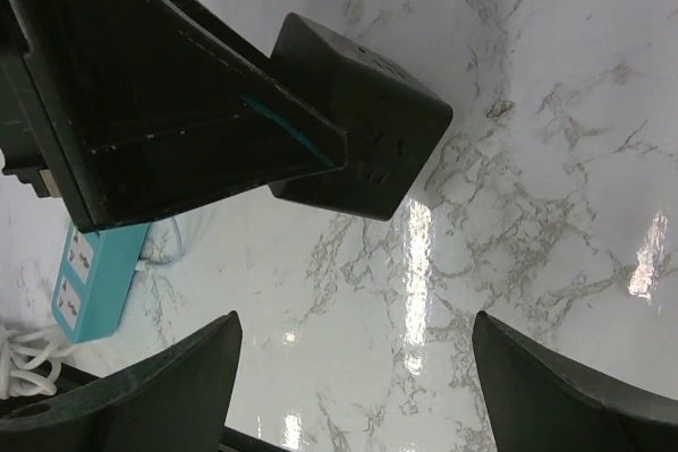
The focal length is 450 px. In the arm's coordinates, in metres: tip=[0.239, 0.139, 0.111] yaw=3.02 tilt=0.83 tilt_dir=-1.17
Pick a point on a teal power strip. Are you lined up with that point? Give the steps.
Teal power strip: pixel (99, 262)
Where the gripper would land if lowered straight down: (447, 274)
Gap right in the image ≈ -0.252 m
Gap up in the image ≈ -0.008 m (as if seen from straight overhead; perspective puts the point's pixel above the landing spot)
Image right, in the arm's axes = (cos(yaw), sin(yaw)) = (cos(3.02), sin(3.02)) = (-0.993, 0.121)
Image up, in the arm's axes = (-sin(yaw), cos(yaw)) = (-0.121, -0.993)
Move = gap right × image right + gap up × image up = -0.252 × (-0.993, 0.121) + (-0.008) × (-0.121, -0.993) = (0.251, -0.023) m
New position = tip + move = (0.239, 0.139) + (0.251, -0.023) = (0.490, 0.116) m
Length of the move = √(0.251² + (-0.023)²) = 0.252 m
Lined up (within 0.02 m)? 0.252 ≥ 0.02, so no
